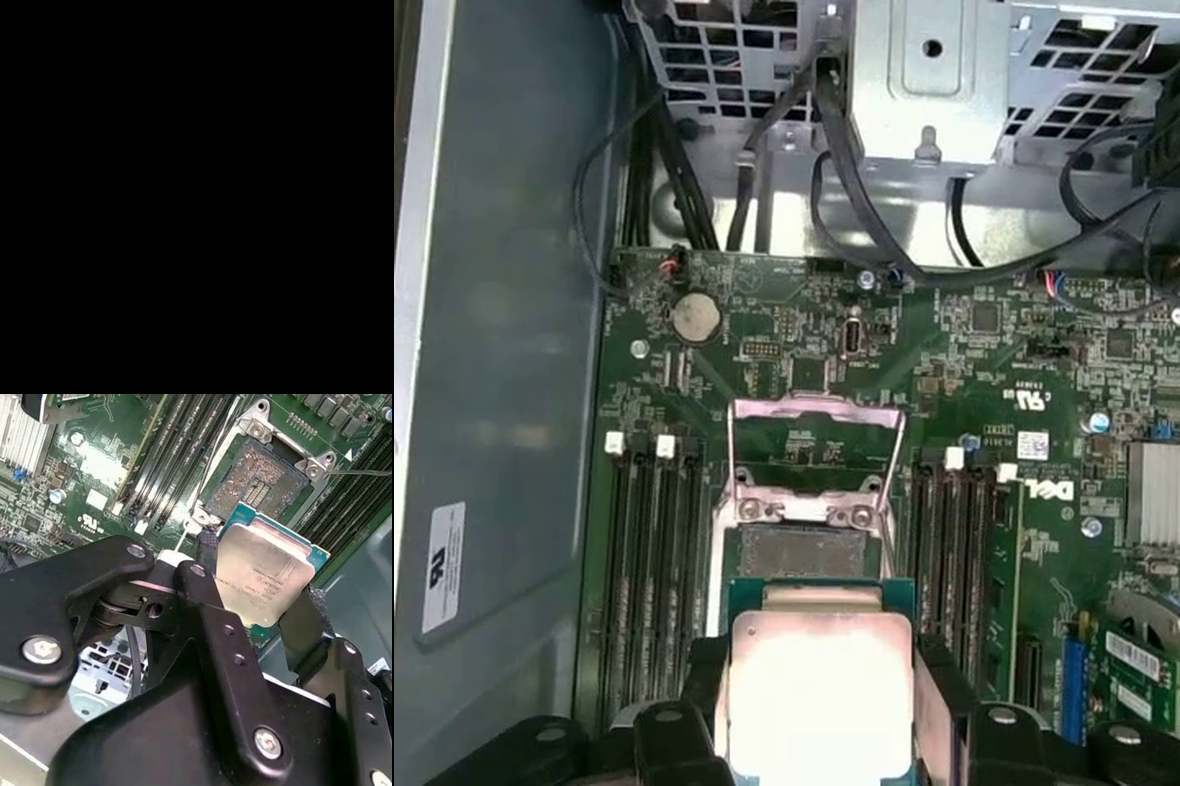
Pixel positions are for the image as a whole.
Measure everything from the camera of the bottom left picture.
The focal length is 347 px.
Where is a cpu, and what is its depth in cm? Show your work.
Position in the image: (266, 567)
Edge pixels: (218, 547), (297, 595)
Apparent size = sqrt((297 - 218)^2 + (595 - 547)^2) = 92 px
True size: about 4.1 cm
Distance from the camera = focal length * true size / apparent size = 347 * 4.1 / 92 = 15.5 cm
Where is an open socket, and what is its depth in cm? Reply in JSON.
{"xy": [261, 478], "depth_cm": 23.5}
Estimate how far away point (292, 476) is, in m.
0.23
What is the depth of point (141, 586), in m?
0.10
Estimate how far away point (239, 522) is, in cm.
13.8
